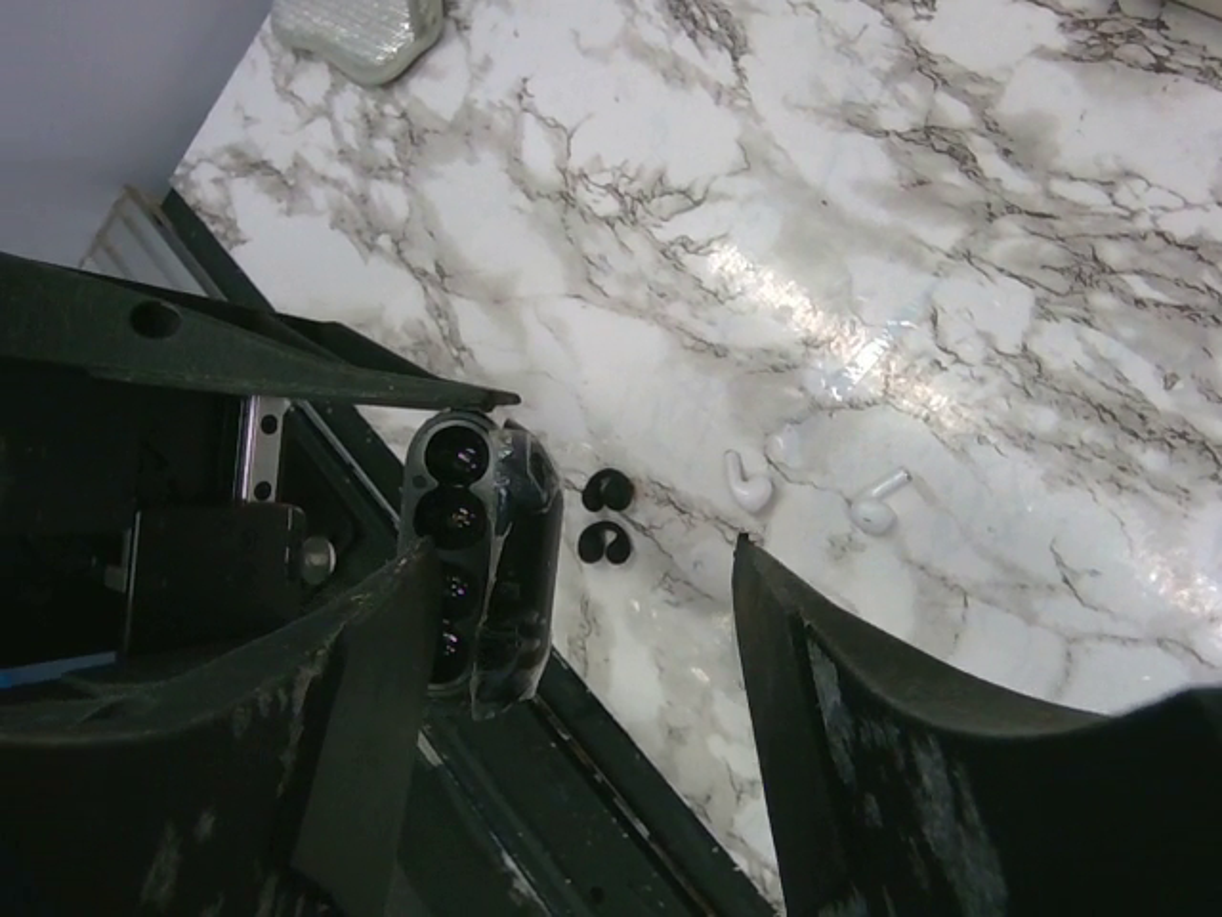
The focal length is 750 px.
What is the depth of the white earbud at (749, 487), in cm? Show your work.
Physical size ≈ 2.6 cm
Endpoints: (724, 467), (766, 501)
Size in pixels = √((766 − 724)² + (501 − 467)²) = 54 px
Depth = focal length × physical size / size in pixels = 750 × 2.6 / 54 = 36.1 cm
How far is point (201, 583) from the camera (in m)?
0.203
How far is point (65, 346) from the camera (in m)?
0.155
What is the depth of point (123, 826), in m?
0.055
